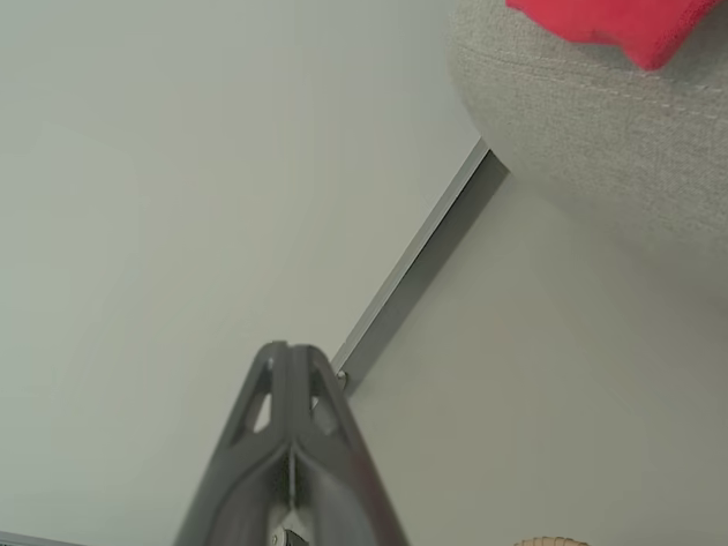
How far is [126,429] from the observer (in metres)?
0.723

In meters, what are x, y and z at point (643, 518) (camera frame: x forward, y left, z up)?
(0.483, -0.226, -0.201)

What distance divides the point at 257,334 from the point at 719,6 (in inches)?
23.98

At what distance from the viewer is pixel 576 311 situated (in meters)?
0.612

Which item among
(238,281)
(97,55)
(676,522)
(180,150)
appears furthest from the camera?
(238,281)

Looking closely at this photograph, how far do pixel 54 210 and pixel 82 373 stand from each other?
0.713ft

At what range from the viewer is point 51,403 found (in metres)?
0.666

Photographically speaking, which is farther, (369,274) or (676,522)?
(369,274)

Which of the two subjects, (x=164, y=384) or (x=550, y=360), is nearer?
(x=550, y=360)

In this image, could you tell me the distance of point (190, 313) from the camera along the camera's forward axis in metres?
0.680

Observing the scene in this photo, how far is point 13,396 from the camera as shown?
64.2cm

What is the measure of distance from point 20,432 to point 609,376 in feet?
2.260

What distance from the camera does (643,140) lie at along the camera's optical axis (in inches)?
9.49

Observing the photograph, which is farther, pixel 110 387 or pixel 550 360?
pixel 110 387

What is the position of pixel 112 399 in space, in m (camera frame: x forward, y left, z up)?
(0.694, 0.327, -0.167)

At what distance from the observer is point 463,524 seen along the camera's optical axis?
24.18 inches

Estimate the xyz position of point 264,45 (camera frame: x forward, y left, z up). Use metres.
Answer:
(0.578, 0.100, 0.228)

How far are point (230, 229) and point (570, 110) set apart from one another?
1.470ft

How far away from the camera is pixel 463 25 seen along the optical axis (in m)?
0.349

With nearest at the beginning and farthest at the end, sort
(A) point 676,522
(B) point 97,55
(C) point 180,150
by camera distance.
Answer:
(A) point 676,522 → (B) point 97,55 → (C) point 180,150

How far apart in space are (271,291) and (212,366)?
13.2 cm

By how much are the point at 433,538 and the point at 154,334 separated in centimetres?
40.8

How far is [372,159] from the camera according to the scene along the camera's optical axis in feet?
2.213
